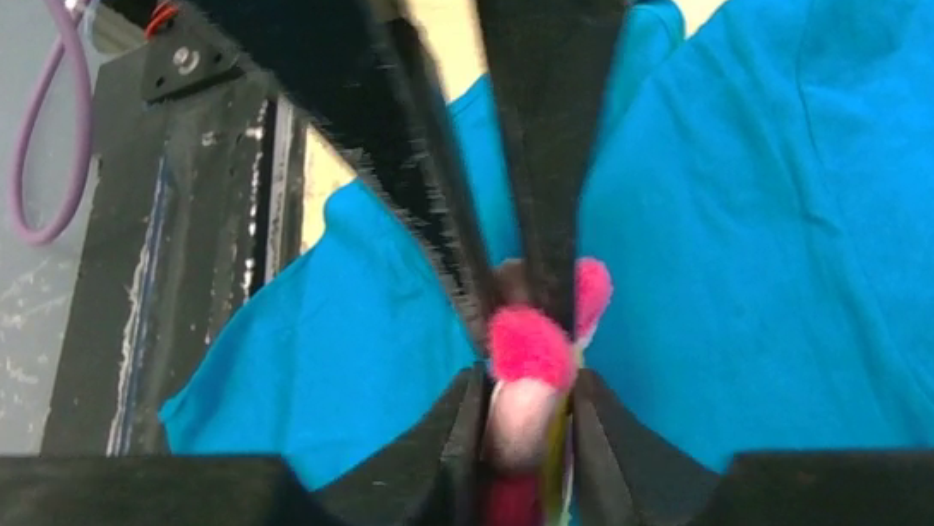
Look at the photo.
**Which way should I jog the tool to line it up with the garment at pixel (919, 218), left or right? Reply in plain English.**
Relative to my fingers, the garment at pixel (919, 218) is on my right.

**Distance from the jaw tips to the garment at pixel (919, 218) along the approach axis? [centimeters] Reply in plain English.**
Ignoring sideways offset, the garment at pixel (919, 218) is ahead of the fingertips along the gripper's pointing direction by 7 centimeters.

